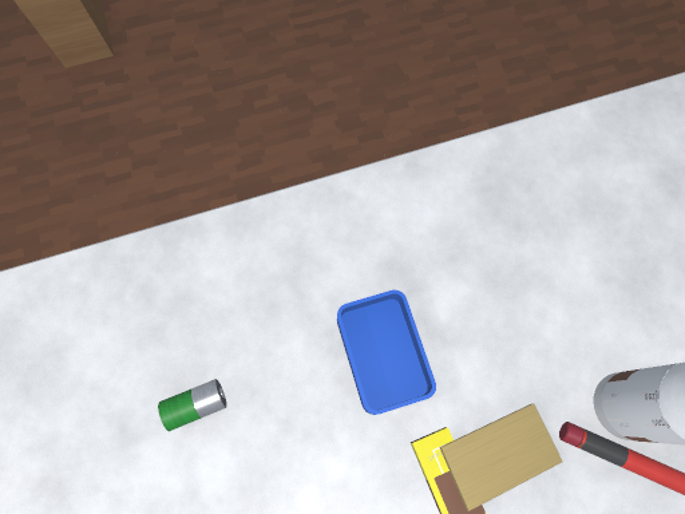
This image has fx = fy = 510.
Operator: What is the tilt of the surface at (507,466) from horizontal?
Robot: About 10°.
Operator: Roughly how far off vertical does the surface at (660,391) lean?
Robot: About 0°.
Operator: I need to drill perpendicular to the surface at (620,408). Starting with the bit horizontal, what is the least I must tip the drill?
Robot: About 0°.
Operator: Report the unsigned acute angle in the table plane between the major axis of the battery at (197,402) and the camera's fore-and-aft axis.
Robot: About 64°.
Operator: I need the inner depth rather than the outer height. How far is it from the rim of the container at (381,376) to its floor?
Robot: About 2.1 centimetres.
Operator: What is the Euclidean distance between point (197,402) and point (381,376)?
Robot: About 15.8 centimetres.
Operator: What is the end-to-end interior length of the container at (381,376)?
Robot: About 9.0 centimetres.
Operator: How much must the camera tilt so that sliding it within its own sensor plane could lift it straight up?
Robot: About 73°.
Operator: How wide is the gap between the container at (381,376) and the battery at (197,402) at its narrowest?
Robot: About 11.1 centimetres.
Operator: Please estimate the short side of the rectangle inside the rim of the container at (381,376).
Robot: About 5.7 centimetres.
